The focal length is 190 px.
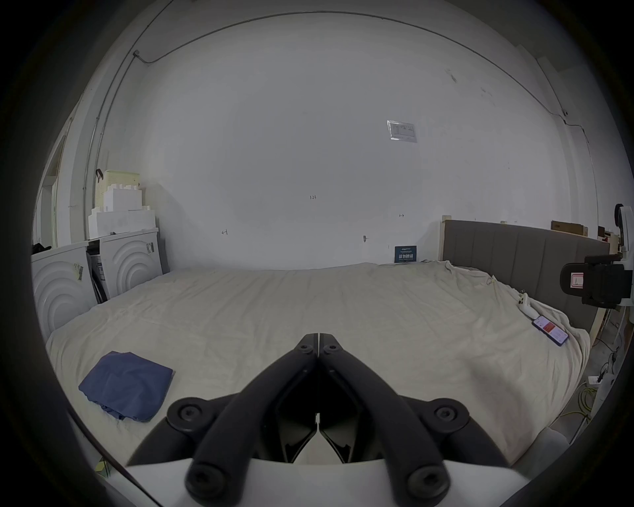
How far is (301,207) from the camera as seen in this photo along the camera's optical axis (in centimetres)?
119.8

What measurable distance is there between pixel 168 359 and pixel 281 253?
0.976 meters

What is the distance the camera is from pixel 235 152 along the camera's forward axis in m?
1.119

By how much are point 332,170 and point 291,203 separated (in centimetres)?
34.8

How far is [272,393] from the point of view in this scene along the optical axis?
5.5 cm

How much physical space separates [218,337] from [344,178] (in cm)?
111.9

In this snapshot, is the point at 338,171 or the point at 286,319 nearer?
the point at 286,319

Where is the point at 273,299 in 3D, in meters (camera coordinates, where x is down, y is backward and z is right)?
(0.181, -0.724, -0.177)

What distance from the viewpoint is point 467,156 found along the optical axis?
43.06 inches

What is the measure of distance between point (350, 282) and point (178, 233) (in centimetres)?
135.1

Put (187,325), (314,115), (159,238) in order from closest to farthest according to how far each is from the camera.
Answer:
(187,325), (314,115), (159,238)

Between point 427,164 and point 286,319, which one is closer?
point 286,319

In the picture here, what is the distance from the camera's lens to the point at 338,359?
7.9cm

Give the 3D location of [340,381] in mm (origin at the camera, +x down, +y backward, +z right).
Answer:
(53, -66, 10)

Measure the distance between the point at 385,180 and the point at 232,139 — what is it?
1.127 metres

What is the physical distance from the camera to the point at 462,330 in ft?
1.343

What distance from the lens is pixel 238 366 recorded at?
0.355 meters

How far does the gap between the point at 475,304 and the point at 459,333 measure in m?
0.220

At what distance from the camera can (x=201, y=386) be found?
0.908 feet

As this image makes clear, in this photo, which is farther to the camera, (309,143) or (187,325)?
(309,143)

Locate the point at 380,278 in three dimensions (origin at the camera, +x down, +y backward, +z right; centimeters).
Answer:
(12.3, -91.9, 32.1)

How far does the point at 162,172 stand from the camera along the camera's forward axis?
3.706ft

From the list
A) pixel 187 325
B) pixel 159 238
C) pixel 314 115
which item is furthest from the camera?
pixel 159 238
